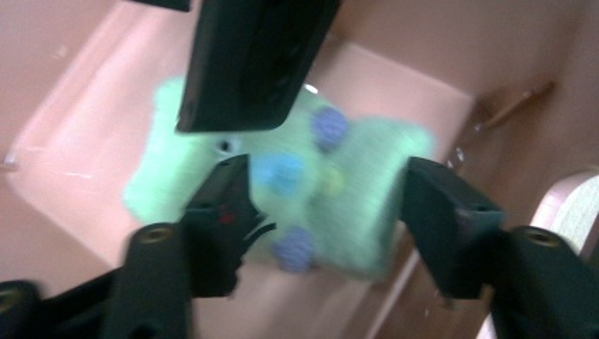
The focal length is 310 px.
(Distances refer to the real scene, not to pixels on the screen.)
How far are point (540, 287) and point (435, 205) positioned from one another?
3.0cm

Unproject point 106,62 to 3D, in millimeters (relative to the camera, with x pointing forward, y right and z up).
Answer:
(198, -125, 70)

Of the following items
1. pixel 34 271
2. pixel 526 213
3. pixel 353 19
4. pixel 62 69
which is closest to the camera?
pixel 526 213

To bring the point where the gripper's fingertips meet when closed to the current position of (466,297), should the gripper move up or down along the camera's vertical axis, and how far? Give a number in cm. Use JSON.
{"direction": "down", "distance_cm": 2.4}

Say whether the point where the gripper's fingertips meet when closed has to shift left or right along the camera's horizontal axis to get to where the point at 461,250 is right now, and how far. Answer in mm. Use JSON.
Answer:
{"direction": "right", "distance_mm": 27}

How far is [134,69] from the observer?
0.636 ft

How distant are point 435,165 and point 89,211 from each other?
0.18m

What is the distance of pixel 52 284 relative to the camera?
12.8cm

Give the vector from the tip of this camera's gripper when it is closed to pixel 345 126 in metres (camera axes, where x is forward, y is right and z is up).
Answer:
(0.008, 0.009, 0.025)

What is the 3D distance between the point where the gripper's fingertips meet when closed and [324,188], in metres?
0.005

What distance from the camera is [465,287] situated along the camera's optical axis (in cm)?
7.4

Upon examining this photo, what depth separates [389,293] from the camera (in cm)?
14.2

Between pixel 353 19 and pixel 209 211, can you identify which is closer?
pixel 209 211

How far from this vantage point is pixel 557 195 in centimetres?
9.5

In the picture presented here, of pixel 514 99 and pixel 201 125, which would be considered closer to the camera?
pixel 201 125

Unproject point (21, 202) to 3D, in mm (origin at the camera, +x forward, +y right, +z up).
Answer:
(177, -161, -19)

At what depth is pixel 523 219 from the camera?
101 mm

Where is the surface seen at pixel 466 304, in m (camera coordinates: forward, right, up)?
(0.100, 0.055, -0.044)

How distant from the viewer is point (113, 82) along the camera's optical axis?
19.4 centimetres

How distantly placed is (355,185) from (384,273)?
34 millimetres

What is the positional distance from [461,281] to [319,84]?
12.7cm

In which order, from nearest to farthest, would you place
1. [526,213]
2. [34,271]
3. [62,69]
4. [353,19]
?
[526,213], [34,271], [353,19], [62,69]

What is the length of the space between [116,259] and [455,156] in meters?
0.18

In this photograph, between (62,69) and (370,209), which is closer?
(370,209)

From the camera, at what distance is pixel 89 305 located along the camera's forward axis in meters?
0.06

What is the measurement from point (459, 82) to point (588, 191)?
78mm

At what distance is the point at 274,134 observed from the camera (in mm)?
123
